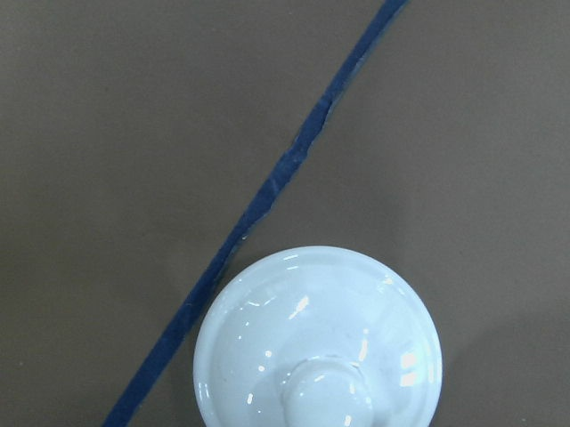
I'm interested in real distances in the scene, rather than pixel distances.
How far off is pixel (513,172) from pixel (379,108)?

6.8 cm

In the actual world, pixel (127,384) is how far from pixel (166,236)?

7.0 cm

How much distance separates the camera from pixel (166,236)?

18.8 cm

